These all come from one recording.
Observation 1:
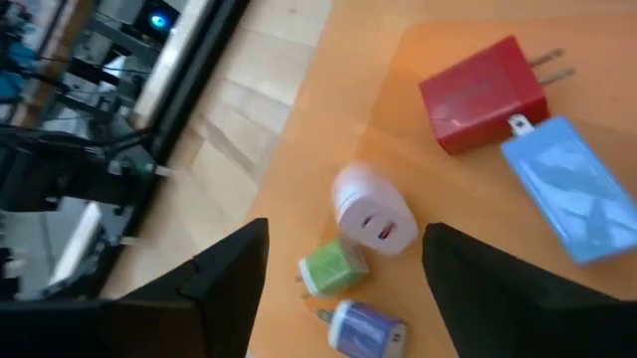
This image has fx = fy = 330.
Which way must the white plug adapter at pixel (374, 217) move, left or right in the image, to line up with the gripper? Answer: left
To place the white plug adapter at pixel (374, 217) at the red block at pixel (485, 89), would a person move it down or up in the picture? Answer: up
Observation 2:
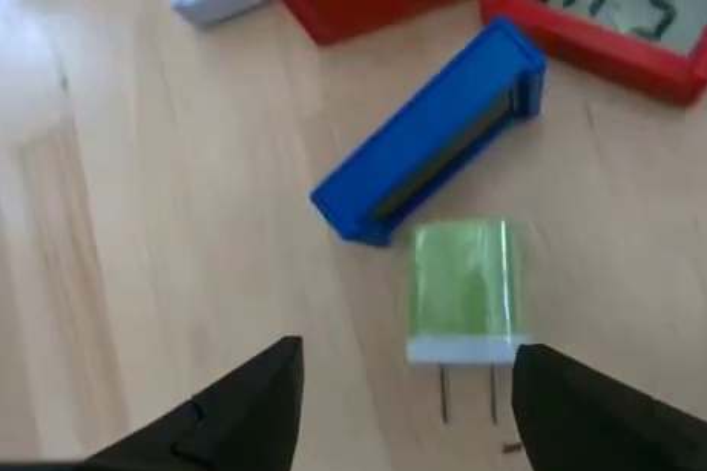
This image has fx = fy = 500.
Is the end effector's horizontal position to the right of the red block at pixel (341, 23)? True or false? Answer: True
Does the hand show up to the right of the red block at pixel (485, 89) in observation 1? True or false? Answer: False
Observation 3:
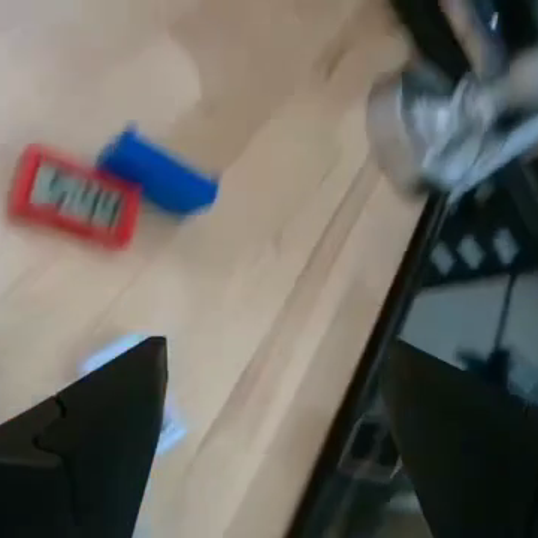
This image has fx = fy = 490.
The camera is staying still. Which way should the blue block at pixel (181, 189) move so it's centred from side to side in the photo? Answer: right
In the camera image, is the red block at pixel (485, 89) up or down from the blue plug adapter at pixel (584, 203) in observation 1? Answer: up
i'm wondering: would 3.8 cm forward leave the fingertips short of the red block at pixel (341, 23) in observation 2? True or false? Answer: True
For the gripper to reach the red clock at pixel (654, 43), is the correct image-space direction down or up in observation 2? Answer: up
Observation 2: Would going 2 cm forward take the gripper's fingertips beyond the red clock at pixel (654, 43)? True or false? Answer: False
